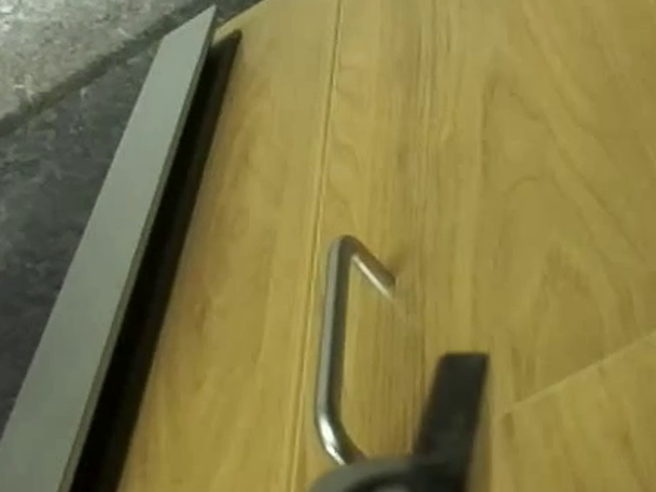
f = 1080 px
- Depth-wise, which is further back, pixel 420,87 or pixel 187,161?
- pixel 187,161
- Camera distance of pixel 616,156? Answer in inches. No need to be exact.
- 15 inches
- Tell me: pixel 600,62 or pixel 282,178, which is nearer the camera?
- pixel 600,62
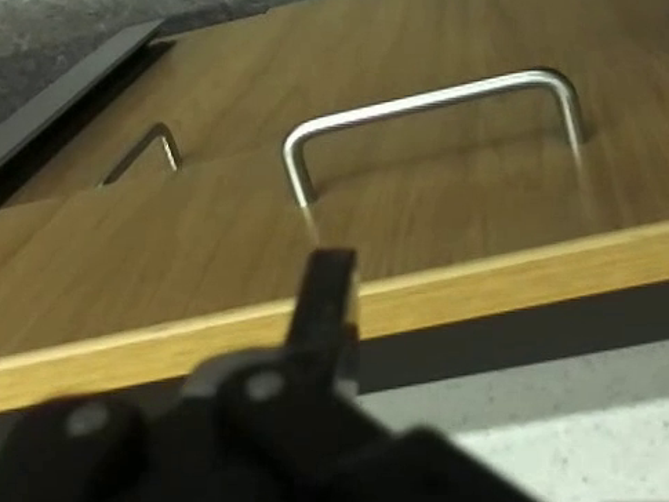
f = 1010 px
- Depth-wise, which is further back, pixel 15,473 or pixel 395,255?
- pixel 395,255
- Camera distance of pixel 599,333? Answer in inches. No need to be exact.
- 12 inches
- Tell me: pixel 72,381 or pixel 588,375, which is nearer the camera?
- pixel 588,375
